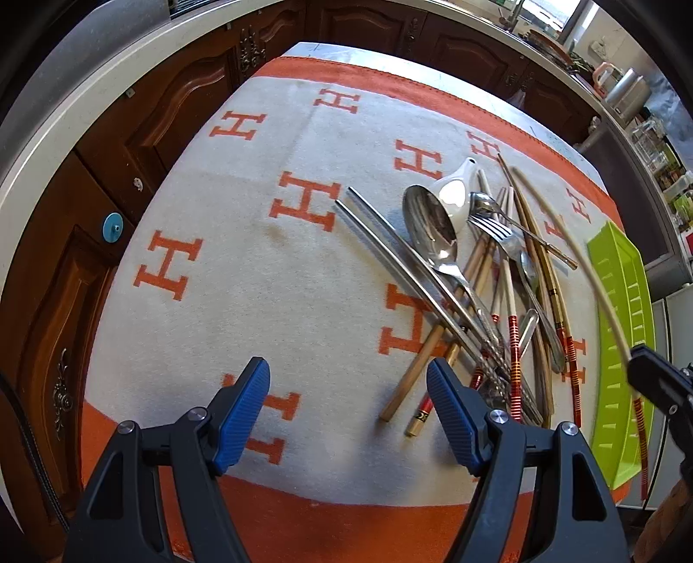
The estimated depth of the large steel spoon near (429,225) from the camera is 16.8 centimetres.
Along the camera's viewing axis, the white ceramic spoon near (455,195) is 18.5 centimetres out.
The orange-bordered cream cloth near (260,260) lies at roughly 16.4 centimetres from the camera.
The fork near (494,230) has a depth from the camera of 18.3 centimetres.
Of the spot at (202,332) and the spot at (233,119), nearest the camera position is the spot at (202,332).
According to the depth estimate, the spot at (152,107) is 20.8 centimetres from the camera.
